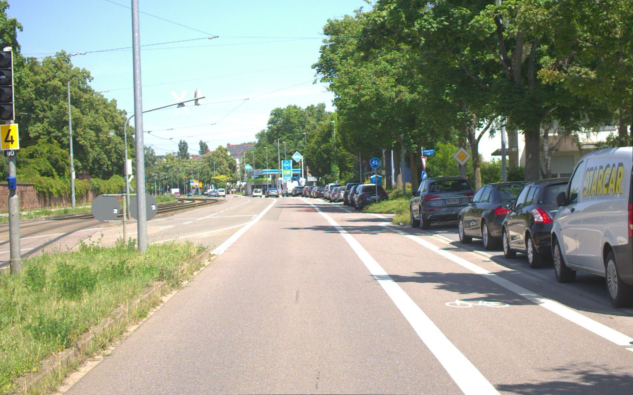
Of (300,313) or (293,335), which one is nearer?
(293,335)

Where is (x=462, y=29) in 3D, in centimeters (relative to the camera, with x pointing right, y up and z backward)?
(444, 488, -3387)

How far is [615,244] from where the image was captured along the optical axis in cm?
1332

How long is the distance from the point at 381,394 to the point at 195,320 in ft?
15.5

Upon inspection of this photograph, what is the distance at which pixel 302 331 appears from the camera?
1138cm

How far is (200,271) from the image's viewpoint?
61.3ft

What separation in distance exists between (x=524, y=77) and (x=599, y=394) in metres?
26.4

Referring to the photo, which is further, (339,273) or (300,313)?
(339,273)

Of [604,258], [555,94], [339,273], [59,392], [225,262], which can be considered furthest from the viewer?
[555,94]

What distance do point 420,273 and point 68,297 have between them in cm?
746

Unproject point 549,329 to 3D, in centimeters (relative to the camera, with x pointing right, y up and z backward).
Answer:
(242, -138, -1159)

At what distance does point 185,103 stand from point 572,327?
45.5 metres

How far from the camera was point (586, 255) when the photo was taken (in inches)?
596

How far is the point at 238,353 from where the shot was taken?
998 cm

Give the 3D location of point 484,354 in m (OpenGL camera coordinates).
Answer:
(1.49, -1.40, -9.94)

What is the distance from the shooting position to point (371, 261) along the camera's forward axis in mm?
21404

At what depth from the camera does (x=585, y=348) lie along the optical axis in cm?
1023

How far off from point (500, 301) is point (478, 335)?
3320 mm

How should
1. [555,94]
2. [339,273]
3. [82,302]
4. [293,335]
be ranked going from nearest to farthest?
[293,335] → [82,302] → [339,273] → [555,94]

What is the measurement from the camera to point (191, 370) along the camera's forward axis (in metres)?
9.17

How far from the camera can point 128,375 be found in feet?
29.2

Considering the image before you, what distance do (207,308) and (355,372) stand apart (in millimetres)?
4841

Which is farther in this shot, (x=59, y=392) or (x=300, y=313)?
(x=300, y=313)
